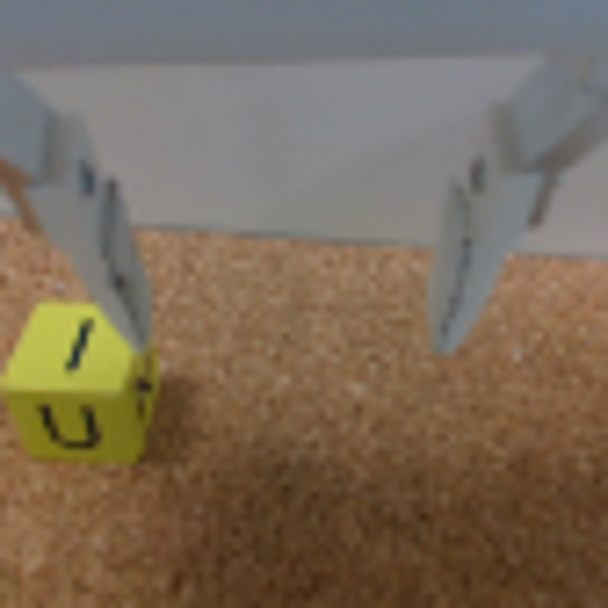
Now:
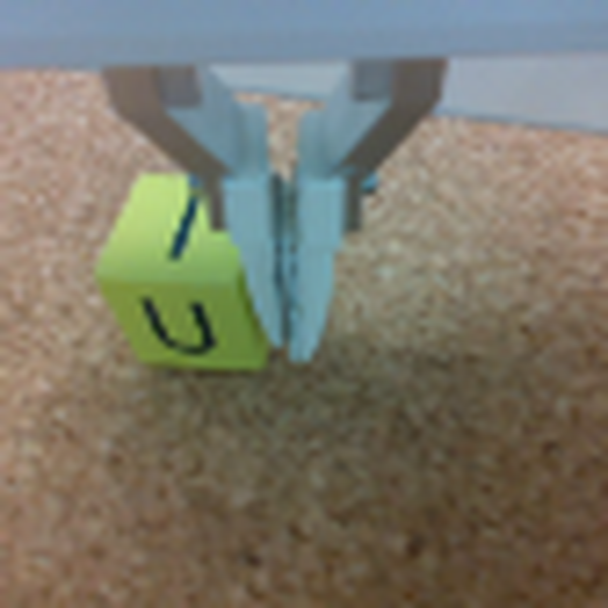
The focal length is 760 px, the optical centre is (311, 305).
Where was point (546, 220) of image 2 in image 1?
[288, 312]
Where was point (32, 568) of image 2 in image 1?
out of view
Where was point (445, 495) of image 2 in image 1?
[205, 539]
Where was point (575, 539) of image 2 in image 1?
[302, 558]
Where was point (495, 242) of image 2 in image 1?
[249, 333]
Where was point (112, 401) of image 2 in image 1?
out of view
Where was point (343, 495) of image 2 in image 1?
[123, 551]
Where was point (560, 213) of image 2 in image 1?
[299, 306]
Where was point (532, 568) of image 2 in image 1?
[269, 585]
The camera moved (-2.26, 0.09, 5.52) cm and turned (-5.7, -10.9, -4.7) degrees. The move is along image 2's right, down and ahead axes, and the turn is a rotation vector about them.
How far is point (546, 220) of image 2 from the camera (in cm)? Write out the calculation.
Match in image 1: (288, 312)
Lens distortion: small
With the camera's turn undone = (288, 312) rotated by (5.7, 10.9, 4.7) degrees = (436, 240)
Shift in x = 436 - 546 = -110 px
Pixels from centre = 436 - 311 = 125 px
Depth = (focal length × move right - pixels from centre × move ahead) / shift = (760 × (-2.26) - 125 × 5.52) / (-110) = (-1717.6 - 690) / (-110) = -2407.6 / (-110) = 21.9 cm
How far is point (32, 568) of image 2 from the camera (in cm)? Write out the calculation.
Match in image 1: out of view, so can't triangulate
Depth ≈ 16.8 cm
